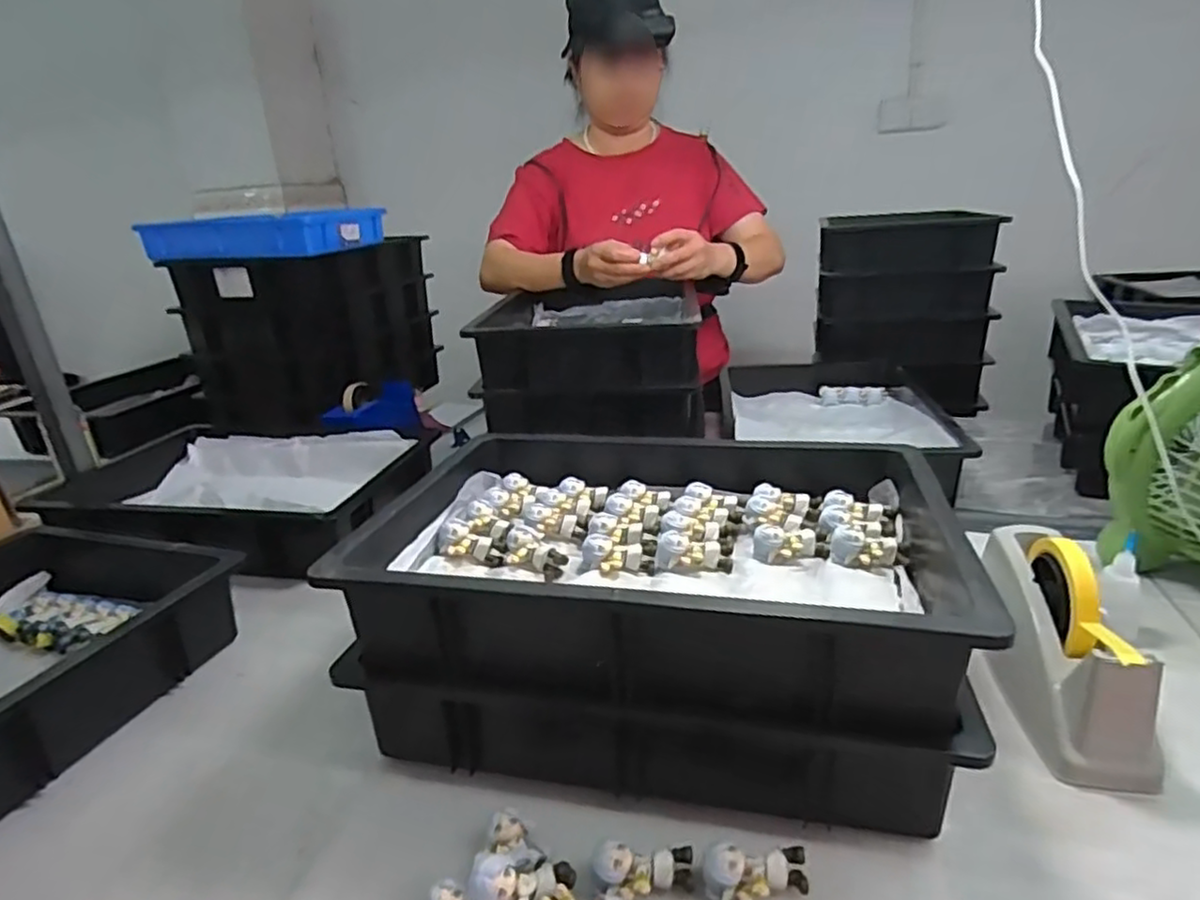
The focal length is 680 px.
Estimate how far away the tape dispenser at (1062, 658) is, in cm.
55.3
